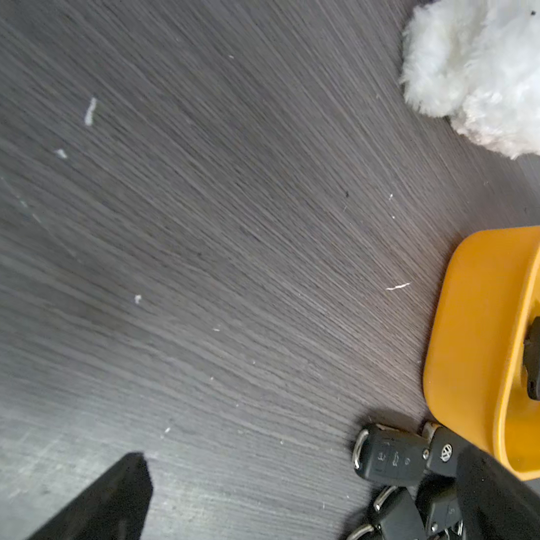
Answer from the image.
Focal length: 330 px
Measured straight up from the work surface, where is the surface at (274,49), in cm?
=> It's 0.0 centimetres up.
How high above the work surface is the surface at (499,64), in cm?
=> Its height is 5.3 centimetres.
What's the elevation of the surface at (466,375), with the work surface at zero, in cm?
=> Its height is 4.4 centimetres.
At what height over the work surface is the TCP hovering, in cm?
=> The drop is 7.9 centimetres.
